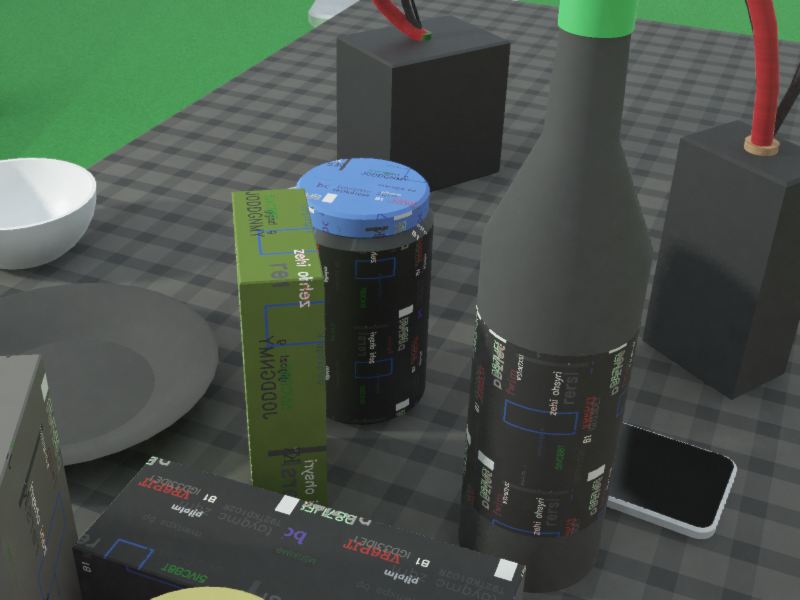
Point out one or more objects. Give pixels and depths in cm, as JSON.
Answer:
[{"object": "jar", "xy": [372, 284], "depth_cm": 57.6}, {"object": "bottle", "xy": [558, 318], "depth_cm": 43.7}]

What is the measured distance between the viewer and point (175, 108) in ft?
9.455

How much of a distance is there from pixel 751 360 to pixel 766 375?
3.0 centimetres

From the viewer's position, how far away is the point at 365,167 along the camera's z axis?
1.994 ft

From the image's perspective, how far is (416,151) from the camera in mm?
876

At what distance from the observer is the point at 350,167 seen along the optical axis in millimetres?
607

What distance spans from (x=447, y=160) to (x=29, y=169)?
34.9 centimetres

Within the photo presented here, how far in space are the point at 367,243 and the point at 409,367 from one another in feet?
0.312

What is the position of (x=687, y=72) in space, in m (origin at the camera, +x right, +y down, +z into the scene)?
(0.333, -0.263, 1.188)

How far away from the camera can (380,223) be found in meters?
0.560

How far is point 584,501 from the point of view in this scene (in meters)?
0.500

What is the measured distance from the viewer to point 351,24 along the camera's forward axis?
4.276ft

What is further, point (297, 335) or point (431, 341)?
point (431, 341)

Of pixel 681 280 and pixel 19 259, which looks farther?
pixel 19 259

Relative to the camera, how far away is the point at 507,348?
0.457 metres

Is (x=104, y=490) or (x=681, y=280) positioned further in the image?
(x=681, y=280)

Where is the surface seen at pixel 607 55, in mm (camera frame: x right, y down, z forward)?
(81, -95, 399)

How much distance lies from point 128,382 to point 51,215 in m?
0.234
